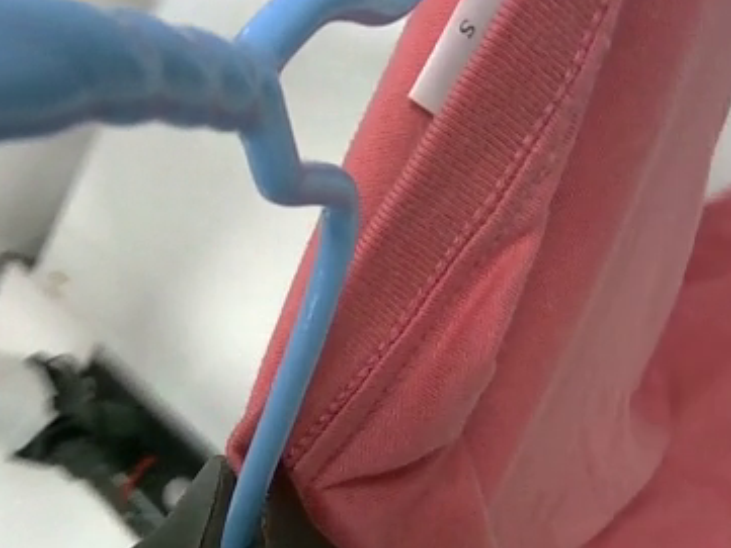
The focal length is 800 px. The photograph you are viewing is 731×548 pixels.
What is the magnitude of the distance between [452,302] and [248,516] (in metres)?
0.052

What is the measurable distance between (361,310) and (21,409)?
1.750 ft

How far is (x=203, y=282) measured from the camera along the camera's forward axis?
0.733m

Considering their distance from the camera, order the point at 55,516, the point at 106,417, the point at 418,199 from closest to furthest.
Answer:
the point at 418,199 → the point at 106,417 → the point at 55,516

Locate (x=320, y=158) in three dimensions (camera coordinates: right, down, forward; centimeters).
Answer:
(-3.9, -9.7, 69.5)

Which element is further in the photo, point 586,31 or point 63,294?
point 63,294

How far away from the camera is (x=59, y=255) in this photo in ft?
2.800

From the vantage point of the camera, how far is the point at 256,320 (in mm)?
690

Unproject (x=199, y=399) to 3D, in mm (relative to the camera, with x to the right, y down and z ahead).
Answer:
(-150, 113, 706)

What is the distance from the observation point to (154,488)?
70.3cm

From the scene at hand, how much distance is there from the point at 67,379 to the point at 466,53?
1.945ft

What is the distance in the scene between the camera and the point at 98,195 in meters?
0.839

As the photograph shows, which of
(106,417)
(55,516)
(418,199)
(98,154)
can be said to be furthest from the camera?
(98,154)

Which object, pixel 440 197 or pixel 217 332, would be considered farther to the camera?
pixel 217 332

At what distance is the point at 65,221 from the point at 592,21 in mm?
811

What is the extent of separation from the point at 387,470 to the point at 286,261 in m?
0.552

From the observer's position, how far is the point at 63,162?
920mm

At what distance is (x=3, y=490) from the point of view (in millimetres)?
822

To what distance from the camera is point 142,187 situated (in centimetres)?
80.5

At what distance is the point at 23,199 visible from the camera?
905 millimetres

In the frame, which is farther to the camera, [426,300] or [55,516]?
[55,516]

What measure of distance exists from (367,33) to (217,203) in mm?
198

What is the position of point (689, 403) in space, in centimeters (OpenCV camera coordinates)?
(18.5, 7.5, 47.4)
